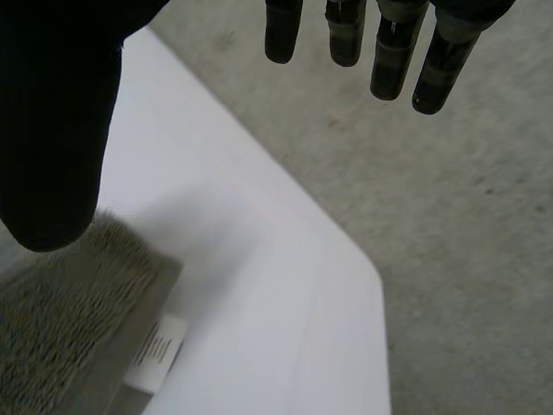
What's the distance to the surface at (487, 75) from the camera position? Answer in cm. Somewhere near 48.8 centimetres.
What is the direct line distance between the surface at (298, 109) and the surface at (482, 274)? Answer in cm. Estimated: 39.5 centimetres.
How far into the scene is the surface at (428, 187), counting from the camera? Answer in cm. Roughly 55.9 centimetres from the viewpoint.
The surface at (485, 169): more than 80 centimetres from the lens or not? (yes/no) No
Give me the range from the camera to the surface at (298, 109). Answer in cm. Roughly 55.9 centimetres from the viewpoint.
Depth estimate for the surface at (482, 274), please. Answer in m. 0.591 metres.
